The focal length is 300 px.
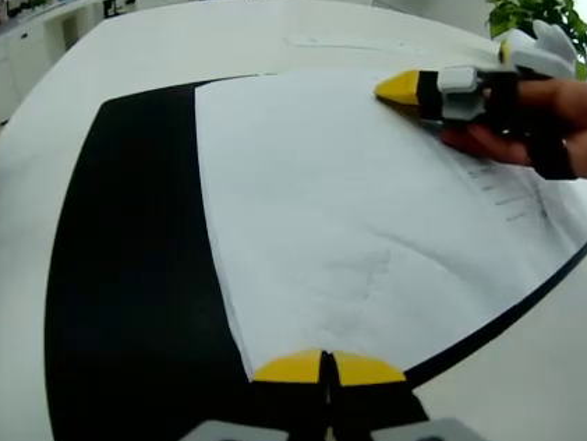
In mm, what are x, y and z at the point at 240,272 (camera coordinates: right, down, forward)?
(-27, 26, 145)

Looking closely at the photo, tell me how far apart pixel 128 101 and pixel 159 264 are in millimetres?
212

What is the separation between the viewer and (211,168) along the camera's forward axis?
7.68 inches

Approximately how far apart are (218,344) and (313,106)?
0.21m

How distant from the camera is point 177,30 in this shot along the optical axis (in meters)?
0.45

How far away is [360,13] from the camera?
70.9 centimetres

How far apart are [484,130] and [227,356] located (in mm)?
232

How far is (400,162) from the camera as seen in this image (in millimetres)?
210

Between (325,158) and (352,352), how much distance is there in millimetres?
135

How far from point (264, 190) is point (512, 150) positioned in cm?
18.9

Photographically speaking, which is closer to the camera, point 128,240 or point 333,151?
point 128,240

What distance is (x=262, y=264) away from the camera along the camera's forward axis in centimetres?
14.9

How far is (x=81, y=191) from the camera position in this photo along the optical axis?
0.17 meters

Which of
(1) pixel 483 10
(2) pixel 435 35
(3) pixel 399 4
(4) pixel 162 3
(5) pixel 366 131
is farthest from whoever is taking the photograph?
(3) pixel 399 4

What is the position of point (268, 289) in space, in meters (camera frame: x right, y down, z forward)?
(-0.013, 0.033, 0.140)

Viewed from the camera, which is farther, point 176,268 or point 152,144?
point 152,144

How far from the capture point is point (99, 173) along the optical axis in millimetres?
187

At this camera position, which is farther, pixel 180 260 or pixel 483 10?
pixel 483 10

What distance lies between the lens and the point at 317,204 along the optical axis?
17.8cm

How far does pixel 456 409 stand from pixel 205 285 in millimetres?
140

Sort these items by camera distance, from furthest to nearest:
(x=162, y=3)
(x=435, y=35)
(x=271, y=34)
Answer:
(x=162, y=3) → (x=435, y=35) → (x=271, y=34)

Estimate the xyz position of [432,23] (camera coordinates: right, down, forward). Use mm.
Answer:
(559, -832, 923)

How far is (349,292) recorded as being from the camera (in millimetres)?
140
